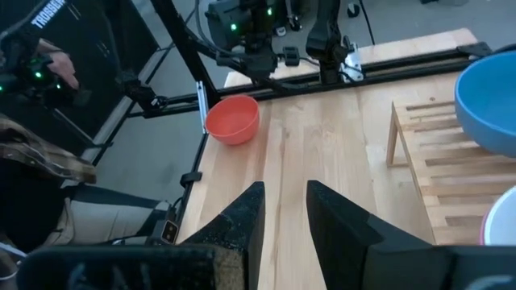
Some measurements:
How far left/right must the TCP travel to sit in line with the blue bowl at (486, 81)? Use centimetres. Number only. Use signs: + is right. 28.8
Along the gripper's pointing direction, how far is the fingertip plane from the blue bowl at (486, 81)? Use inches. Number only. 9.9
